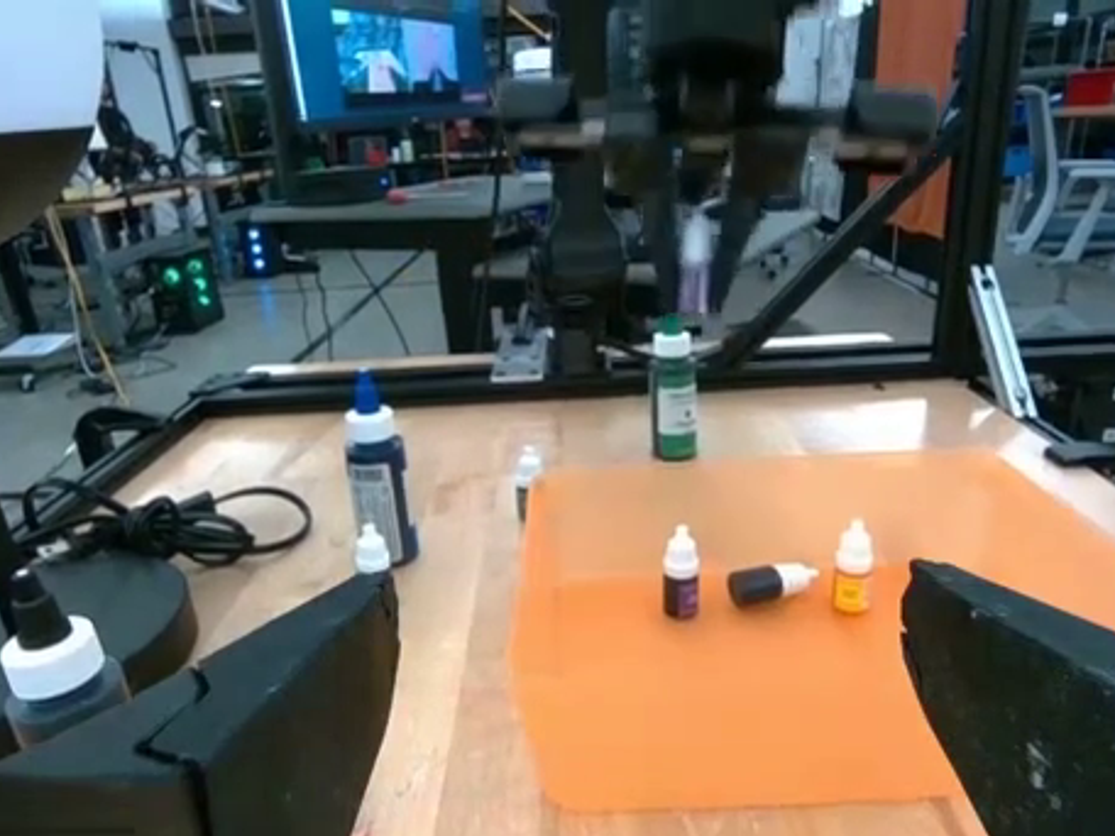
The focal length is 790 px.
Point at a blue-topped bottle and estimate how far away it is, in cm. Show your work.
Location: (377, 453)
Endpoints: (363, 370), (389, 551)
Span in pixels = sqrt((389 - 363)^2 + (551 - 370)^2) = 183 px
Actual span ≈ 11.1 cm
Distance from the camera = focal length * actual span / span in pixels = 790 * 11.1 / 183 = 47.9 cm
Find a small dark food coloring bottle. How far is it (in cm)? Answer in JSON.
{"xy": [62, 673], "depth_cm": 24.4}
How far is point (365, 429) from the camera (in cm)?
45.1
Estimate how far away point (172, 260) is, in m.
3.669
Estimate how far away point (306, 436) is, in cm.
68.0
